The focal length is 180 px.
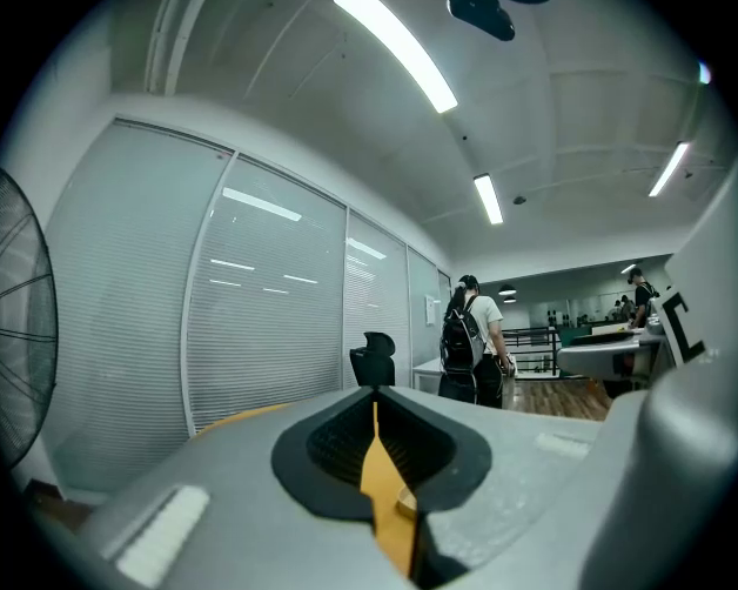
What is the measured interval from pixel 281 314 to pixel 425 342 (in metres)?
1.967

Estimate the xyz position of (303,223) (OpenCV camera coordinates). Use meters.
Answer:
(-0.501, -0.548, 1.269)

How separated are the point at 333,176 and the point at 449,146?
1.661 meters

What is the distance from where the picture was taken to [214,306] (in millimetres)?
787

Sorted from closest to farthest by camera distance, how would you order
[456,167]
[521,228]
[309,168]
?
1. [309,168]
2. [456,167]
3. [521,228]

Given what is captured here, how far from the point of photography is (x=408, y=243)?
7.839 feet

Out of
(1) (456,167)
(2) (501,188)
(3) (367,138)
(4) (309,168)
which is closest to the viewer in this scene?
(4) (309,168)

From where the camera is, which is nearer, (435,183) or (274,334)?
(274,334)

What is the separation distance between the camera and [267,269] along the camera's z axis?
40.81 inches

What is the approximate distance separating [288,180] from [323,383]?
1.593 m

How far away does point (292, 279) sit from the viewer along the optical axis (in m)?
1.149

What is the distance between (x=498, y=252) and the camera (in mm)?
3032

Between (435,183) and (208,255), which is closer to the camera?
(208,255)

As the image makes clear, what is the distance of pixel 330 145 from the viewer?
158.1 cm

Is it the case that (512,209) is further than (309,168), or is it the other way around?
(512,209)

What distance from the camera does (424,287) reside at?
259.7 centimetres

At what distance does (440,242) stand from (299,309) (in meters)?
3.192

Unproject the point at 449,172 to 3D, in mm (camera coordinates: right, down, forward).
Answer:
(1214, -1882, 2253)

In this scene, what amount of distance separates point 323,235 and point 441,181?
7.417ft

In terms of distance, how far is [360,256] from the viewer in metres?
1.661

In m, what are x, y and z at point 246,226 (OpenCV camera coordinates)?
(-0.778, -0.440, 0.959)

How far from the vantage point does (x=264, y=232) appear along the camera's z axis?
3.438 ft

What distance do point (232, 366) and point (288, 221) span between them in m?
1.016
